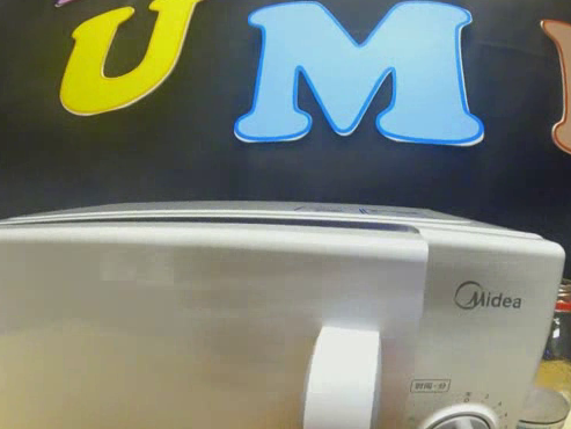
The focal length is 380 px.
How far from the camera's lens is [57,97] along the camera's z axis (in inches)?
24.31

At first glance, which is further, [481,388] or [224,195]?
[224,195]

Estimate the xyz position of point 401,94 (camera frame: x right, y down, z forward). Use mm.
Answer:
(152, -201, 495)

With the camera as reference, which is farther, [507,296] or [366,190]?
[366,190]

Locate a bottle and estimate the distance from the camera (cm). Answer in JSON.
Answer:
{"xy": [542, 406], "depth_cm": 15.5}

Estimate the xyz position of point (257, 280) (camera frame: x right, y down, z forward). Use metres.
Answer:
(-0.010, 0.025, 0.128)

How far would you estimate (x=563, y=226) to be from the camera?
444mm

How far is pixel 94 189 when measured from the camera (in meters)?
0.598

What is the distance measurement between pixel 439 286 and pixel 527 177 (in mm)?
433

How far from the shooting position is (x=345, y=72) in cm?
51.3

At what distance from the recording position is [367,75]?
50.6cm

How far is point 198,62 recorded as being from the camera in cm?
56.8

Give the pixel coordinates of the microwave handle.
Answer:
[339,417]

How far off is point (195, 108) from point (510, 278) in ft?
1.774

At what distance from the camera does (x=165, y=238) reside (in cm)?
13.9

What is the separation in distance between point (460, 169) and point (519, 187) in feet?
0.297

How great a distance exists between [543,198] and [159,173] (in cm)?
57.0

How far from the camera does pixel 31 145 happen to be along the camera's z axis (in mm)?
624

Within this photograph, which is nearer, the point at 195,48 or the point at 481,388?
the point at 481,388
